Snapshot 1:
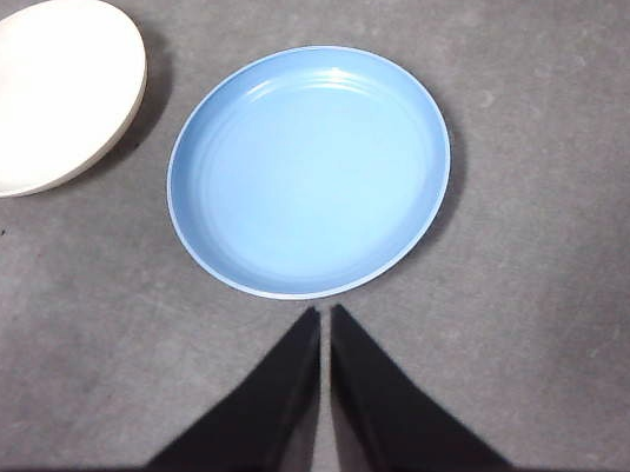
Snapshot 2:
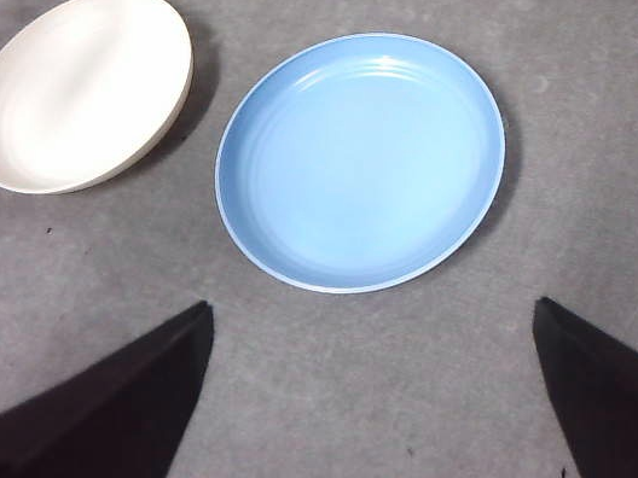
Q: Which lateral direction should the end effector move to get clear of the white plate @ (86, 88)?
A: right
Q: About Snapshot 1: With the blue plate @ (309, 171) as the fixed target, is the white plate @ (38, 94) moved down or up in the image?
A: down
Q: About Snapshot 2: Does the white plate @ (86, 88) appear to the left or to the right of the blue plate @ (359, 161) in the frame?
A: left
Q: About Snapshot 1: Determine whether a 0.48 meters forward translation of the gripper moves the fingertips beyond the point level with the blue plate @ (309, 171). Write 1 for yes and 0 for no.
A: 1
